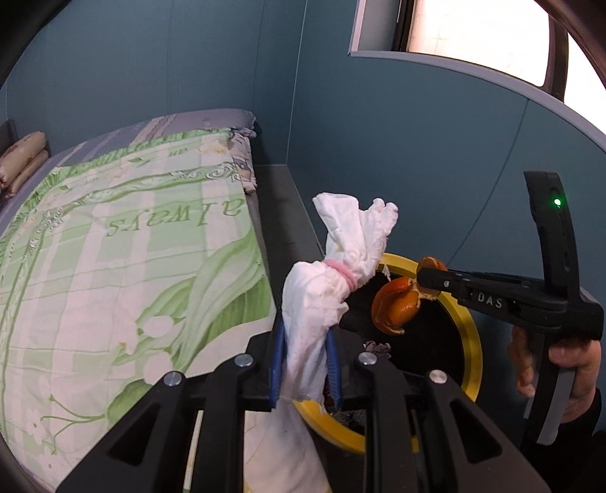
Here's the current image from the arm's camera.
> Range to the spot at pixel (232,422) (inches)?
Its depth is about 1.9 inches.
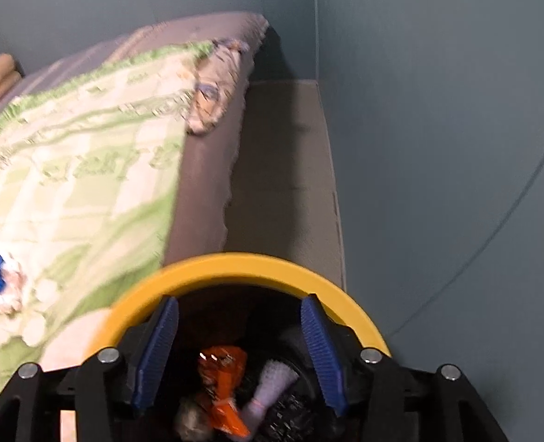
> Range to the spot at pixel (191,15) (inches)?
Its depth is about 48.1 inches.
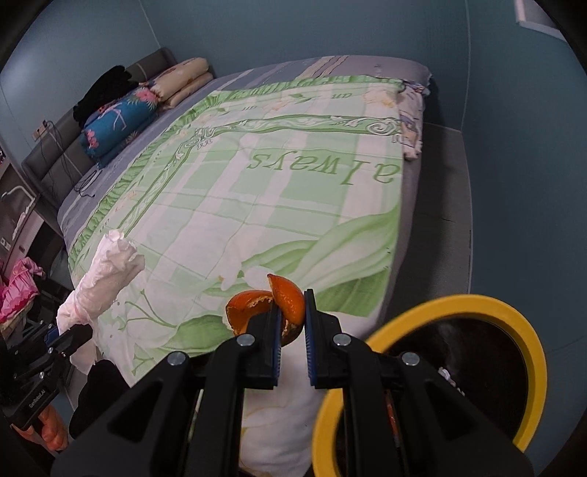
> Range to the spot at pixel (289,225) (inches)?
Its depth is about 14.9 inches.
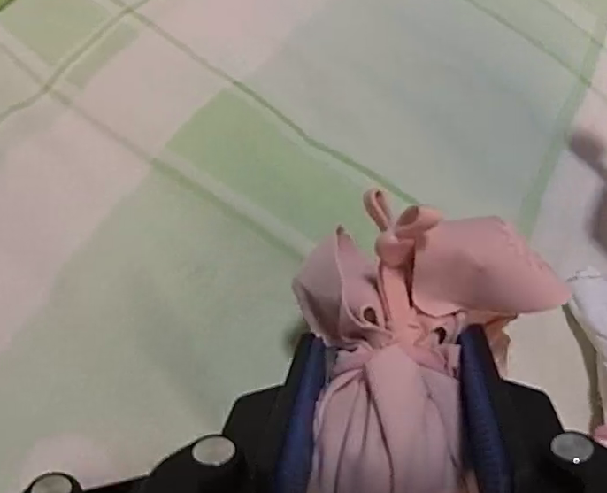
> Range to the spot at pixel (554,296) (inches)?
Its depth is about 4.7 inches.
